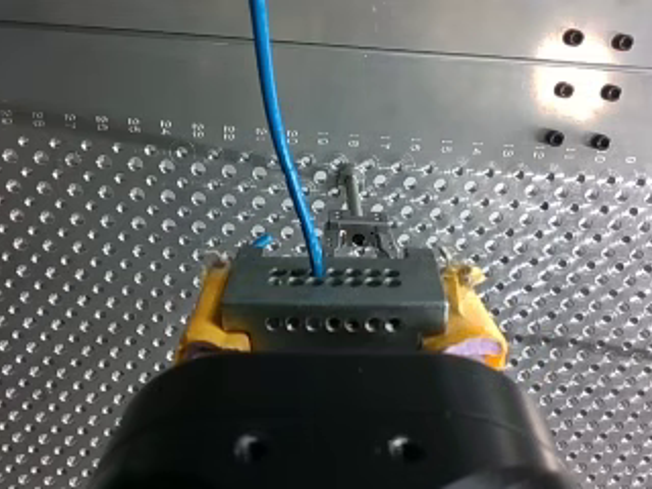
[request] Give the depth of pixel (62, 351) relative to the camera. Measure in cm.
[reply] 48.4 cm.
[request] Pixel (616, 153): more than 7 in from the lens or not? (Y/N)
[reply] Y.
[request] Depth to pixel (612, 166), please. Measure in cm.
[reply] 42.5 cm.
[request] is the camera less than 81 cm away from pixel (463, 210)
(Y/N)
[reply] Y.
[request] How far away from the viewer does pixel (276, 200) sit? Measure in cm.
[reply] 44.0 cm.
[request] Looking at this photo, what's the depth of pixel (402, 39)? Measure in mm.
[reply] 401 mm.
